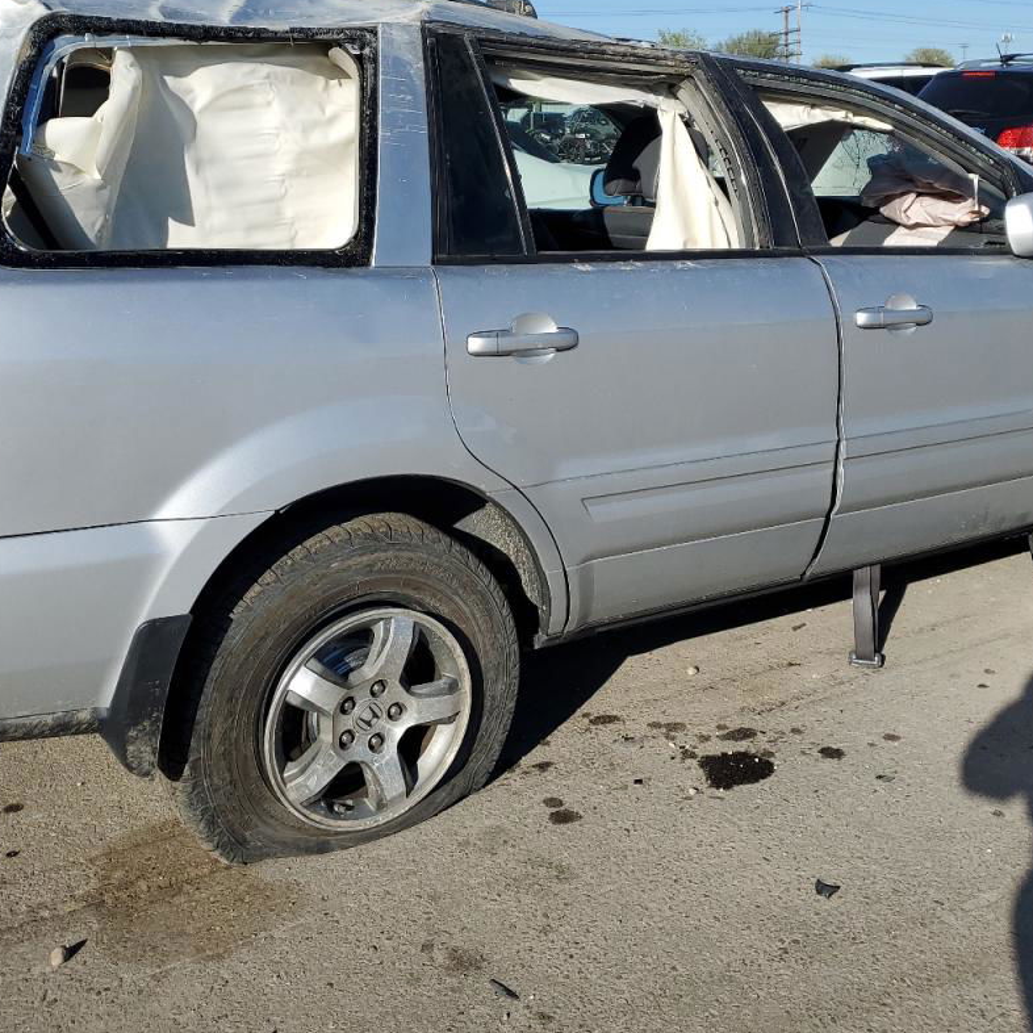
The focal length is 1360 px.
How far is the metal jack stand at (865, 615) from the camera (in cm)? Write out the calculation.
Opposite edges: (867, 566), (867, 667)
True size: about 29.9 cm
Size in the image = 667 - 566 = 101 px
Distance from the camera = focal length * true size / size in the image = 1360 * 29.9 / 101 = 402.6 cm
